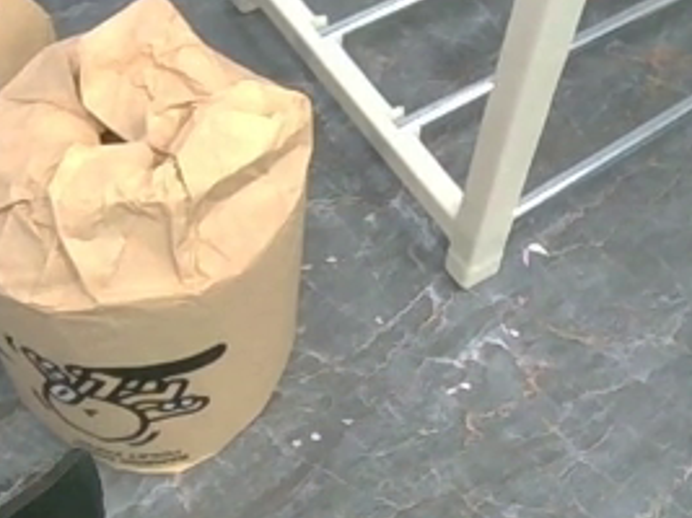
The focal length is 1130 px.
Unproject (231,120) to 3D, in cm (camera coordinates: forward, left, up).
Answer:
(31.2, 3.0, 3.7)

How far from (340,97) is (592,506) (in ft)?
0.63

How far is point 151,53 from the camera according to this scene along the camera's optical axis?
331 millimetres

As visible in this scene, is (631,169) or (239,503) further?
(631,169)

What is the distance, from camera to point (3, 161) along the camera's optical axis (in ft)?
1.04

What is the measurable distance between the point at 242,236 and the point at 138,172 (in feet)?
0.11

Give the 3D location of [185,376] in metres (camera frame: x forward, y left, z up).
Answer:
(0.345, 0.048, -0.036)

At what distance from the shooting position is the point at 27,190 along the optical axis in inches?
12.14

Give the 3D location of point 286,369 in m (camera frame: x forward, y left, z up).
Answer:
(0.424, 0.022, -0.042)

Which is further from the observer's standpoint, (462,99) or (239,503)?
(462,99)

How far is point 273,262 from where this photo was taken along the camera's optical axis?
13.23 inches

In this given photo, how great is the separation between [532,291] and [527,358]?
0.03 metres

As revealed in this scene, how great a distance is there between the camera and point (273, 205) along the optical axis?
0.33m

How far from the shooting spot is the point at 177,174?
1.000 ft

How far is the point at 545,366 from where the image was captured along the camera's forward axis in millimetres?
431

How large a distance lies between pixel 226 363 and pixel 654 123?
223 mm

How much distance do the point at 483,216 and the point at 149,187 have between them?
5.80 inches

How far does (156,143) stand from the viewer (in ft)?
1.03

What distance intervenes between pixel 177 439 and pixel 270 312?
0.06 m

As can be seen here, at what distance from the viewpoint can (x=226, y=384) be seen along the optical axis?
1.196ft
